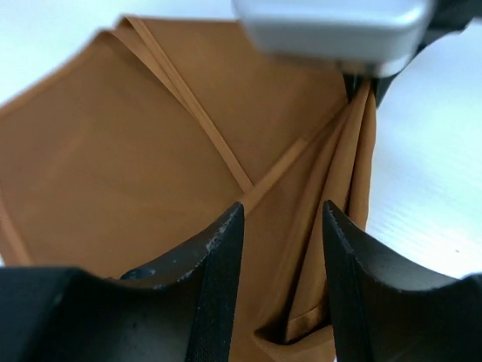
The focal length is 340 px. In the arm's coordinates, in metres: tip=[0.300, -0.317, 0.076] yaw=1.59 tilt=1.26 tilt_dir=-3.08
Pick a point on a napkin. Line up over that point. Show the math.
Napkin: at (131, 147)
Going straight down, the gripper lands at: (289, 239)
Gap right in the image ≈ -0.114 m
Gap up in the image ≈ 0.069 m
Image right, in the arm's axes = (cos(yaw), sin(yaw)) = (cos(1.59), sin(1.59)) = (-0.019, 1.000)
Image up, in the arm's axes = (-sin(yaw), cos(yaw)) = (-1.000, -0.019)
Move = gap right × image right + gap up × image up = -0.114 × (-0.019, 1.000) + 0.069 × (-1.000, -0.019) = (-0.067, -0.115) m
Goal = tip + move = (0.300, -0.317) + (-0.067, -0.115) = (0.233, -0.432) m
Length of the move = √((-0.067)² + (-0.115)²) = 0.133 m
Lined up already (within 0.02 m)? 0.133 ≥ 0.02, so no
